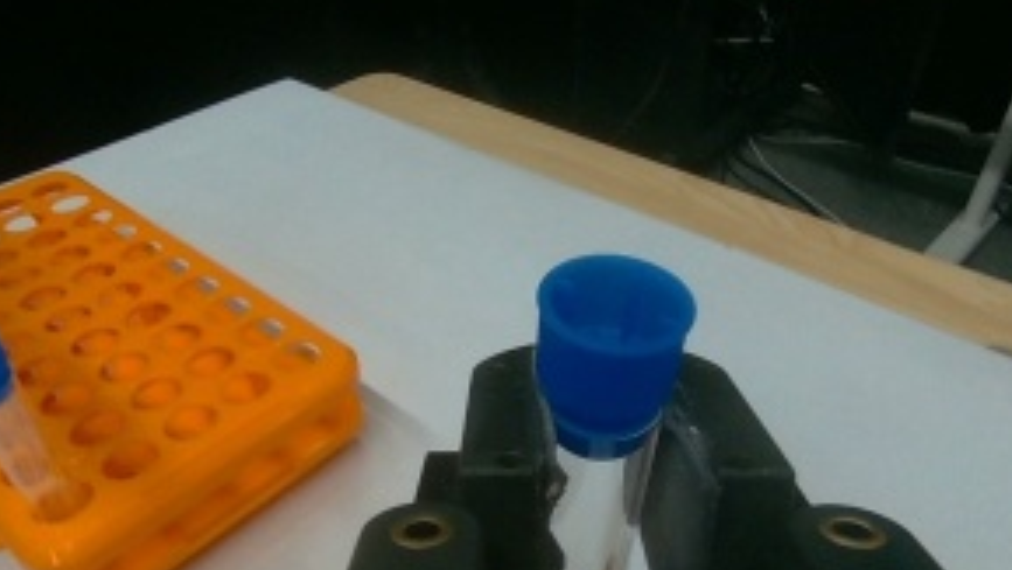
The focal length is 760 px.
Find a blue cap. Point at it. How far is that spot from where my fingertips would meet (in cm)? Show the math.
Where the fingertips would meet: at (576, 431), depth ~ 11.2 cm
Blue cap: at (614, 298), depth ~ 7.1 cm
Ahead = object depth - fingertip depth = 7.1 - 11.2 = -4.1 cm
Right of the fingertips ~ 0.0 cm
Down from the fingertips ~ -1.5 cm
Distance = sqrt(ahead**2 + right**2 + down**2) = sqrt((-4.1)**2 + 0.0**2 + (-1.5)**2) = 4.4 cm
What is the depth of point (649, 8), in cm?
139.4
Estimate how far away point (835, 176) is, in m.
1.763
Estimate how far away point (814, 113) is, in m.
2.001
